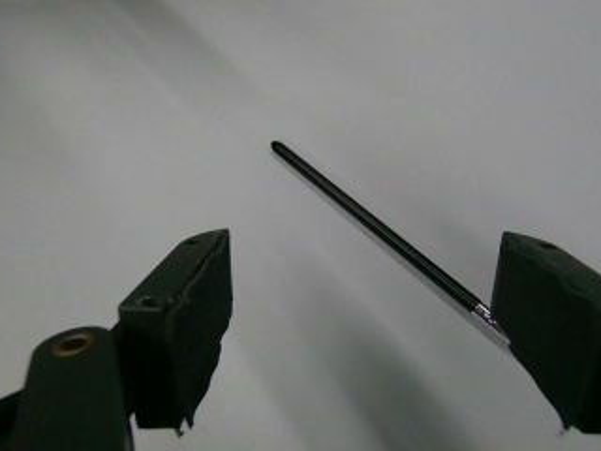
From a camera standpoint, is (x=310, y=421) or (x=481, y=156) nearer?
(x=310, y=421)

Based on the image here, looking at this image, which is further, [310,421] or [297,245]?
[297,245]

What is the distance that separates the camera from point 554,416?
127 millimetres

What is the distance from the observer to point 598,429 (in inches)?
2.69

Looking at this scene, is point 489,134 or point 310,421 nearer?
point 310,421

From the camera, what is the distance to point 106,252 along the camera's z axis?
18.4cm

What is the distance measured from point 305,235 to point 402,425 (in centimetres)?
8.0

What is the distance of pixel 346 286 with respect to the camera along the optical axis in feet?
0.521

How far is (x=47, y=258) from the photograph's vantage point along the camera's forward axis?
0.615 ft

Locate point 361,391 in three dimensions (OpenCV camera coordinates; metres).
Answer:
(0.021, 0.058, 0.141)

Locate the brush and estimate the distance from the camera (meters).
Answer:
[376, 226], 0.168 meters

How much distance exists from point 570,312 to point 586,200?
11.3 cm

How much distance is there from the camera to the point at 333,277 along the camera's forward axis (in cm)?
16.1

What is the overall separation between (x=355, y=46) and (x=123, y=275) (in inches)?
6.46

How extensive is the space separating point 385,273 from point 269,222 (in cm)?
5.4

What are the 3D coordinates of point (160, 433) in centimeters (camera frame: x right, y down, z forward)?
(-4.6, 6.9, 13.7)

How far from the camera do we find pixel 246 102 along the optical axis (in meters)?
0.212

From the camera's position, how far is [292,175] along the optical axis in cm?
18.7
